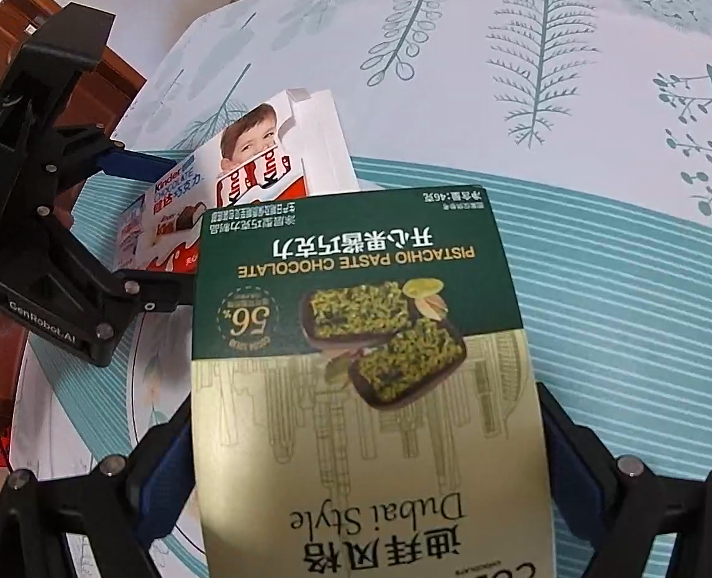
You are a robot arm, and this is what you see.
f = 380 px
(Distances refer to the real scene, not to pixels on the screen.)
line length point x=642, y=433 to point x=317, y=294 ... 113 mm
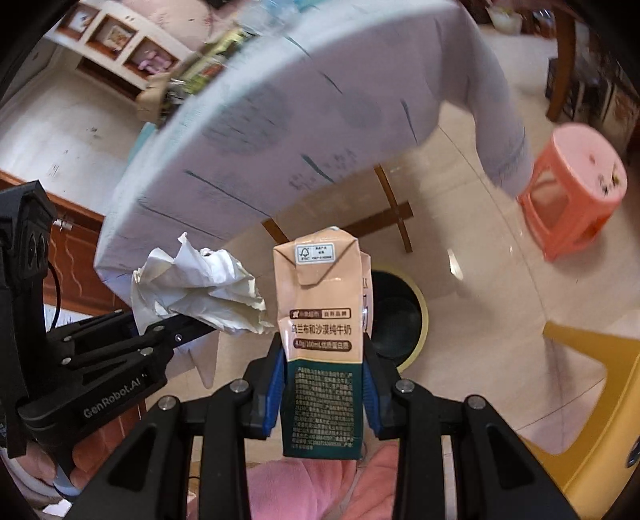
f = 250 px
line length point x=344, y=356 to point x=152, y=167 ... 300 mm
